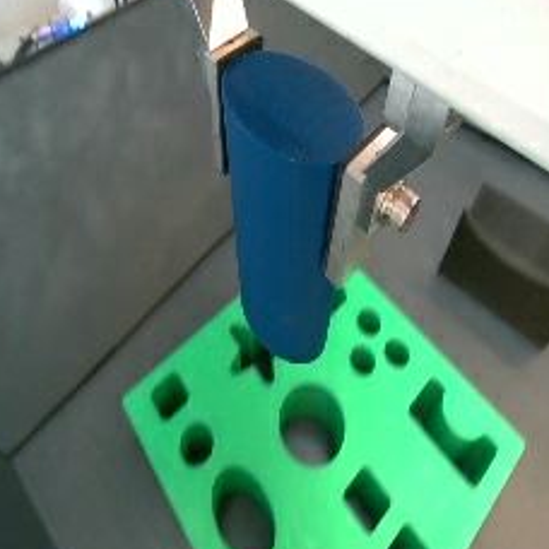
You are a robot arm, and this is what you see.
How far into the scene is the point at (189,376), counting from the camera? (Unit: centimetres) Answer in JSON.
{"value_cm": 31.7}
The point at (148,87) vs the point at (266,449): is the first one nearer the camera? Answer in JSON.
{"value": false}
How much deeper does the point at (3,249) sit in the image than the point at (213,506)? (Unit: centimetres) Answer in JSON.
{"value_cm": 4.5}
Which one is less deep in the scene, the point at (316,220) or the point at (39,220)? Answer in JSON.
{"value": "point at (316,220)"}
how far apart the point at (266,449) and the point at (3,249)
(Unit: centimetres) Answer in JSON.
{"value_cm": 26.3}
